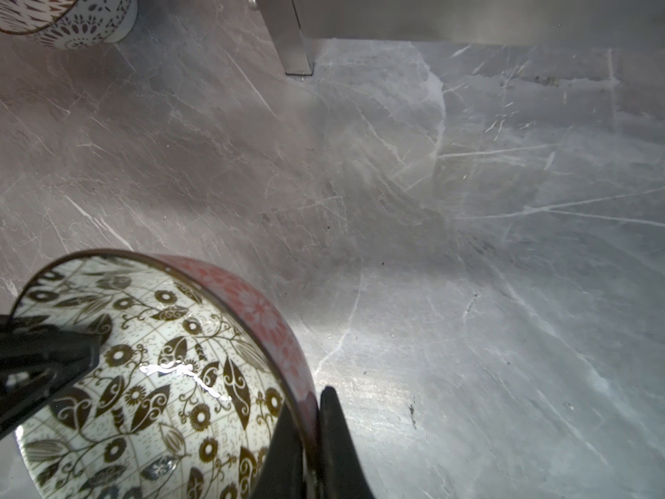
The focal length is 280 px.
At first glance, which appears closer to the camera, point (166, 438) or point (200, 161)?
point (166, 438)

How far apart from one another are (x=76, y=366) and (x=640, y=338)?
291 mm

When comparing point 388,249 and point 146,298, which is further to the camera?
point 388,249

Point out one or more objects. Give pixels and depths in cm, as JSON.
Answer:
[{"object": "white lattice bowl", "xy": [60, 21], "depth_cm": 15.3}]

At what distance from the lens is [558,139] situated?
182 millimetres

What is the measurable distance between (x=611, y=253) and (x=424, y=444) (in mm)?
160

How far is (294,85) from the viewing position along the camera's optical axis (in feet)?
0.649

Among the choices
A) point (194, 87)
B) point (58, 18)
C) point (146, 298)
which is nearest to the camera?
point (146, 298)

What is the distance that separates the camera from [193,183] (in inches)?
8.16

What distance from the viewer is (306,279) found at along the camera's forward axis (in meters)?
0.200

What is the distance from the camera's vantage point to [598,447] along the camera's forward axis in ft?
0.603

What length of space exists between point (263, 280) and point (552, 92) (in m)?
0.219

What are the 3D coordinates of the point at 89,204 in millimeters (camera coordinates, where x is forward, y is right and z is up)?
(218, -202, 35)

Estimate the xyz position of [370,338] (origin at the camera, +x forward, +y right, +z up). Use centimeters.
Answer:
(19.6, 2.5, -5.7)

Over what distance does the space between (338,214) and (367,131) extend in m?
0.056

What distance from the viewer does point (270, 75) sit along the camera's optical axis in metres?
0.199

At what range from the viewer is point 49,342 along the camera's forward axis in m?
0.092

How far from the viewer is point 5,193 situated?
227 mm
